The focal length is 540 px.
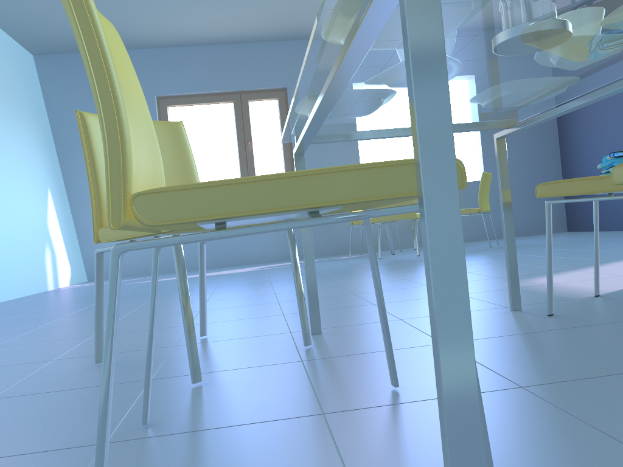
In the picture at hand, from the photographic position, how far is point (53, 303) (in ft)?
11.7

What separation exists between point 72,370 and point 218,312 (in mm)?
895

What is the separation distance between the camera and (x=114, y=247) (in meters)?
0.59

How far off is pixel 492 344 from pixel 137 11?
15.9 feet

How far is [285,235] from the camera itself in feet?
20.1

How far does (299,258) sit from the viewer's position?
6.16m

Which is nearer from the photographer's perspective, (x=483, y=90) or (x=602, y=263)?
(x=483, y=90)

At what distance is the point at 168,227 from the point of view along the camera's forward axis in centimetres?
71

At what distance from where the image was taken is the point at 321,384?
1079mm

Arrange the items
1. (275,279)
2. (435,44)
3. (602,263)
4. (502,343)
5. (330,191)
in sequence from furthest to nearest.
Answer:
(275,279)
(602,263)
(502,343)
(330,191)
(435,44)

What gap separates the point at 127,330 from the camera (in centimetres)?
205

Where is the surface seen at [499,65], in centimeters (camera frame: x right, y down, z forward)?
(35, -31, 100)

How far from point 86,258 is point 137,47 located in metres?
2.38

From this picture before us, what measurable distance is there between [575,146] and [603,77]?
5.60 meters

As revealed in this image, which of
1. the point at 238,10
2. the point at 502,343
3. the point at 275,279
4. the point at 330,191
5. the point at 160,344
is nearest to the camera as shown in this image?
the point at 330,191

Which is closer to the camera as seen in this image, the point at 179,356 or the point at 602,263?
the point at 179,356

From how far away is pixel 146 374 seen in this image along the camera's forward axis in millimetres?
921

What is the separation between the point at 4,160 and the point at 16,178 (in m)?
0.20

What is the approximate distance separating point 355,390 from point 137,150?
0.59 m

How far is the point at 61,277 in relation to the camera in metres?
5.22

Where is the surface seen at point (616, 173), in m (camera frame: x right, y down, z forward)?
(0.58, -0.11, 1.03)

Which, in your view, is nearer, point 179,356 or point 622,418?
point 622,418

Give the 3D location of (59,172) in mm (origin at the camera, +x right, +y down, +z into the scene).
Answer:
(-2716, -654, 5826)
